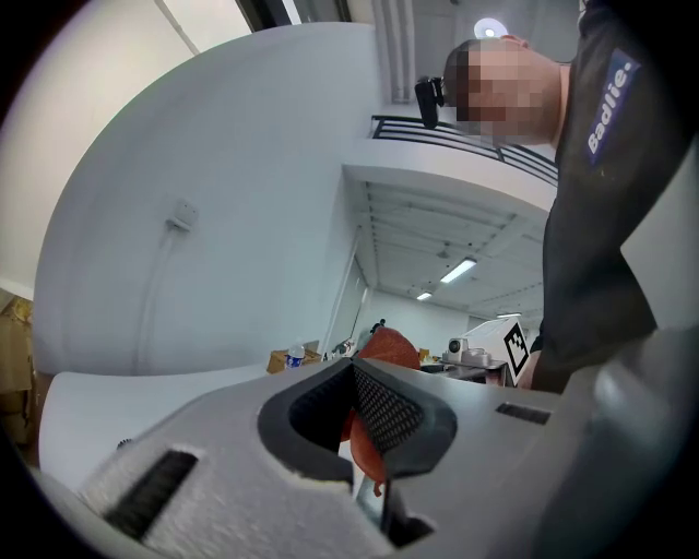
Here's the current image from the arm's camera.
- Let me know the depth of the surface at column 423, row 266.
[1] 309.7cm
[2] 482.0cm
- 1
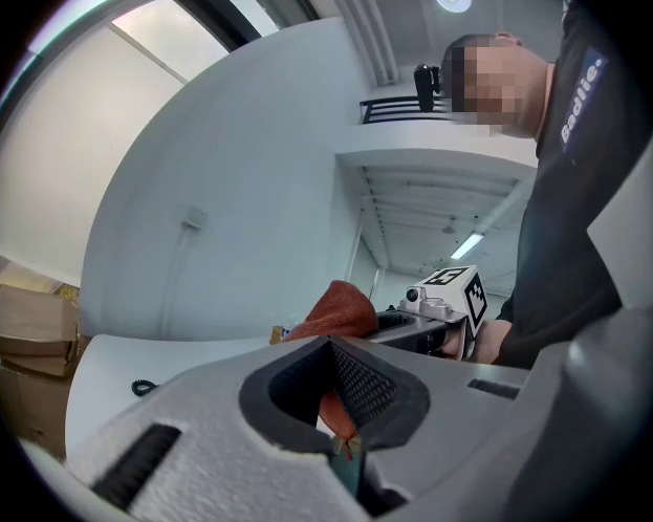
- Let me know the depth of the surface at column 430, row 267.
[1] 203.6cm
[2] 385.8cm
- 2
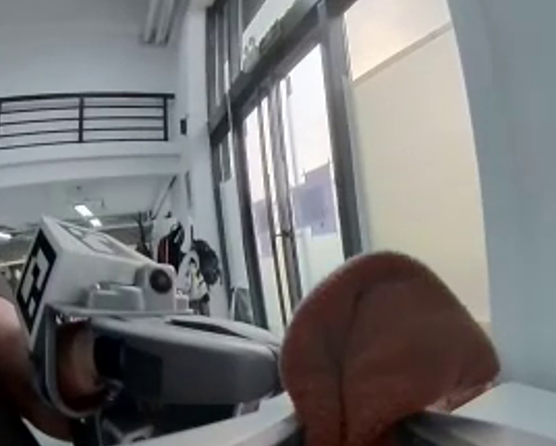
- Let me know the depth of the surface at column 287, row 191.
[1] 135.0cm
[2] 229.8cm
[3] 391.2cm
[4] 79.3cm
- 2
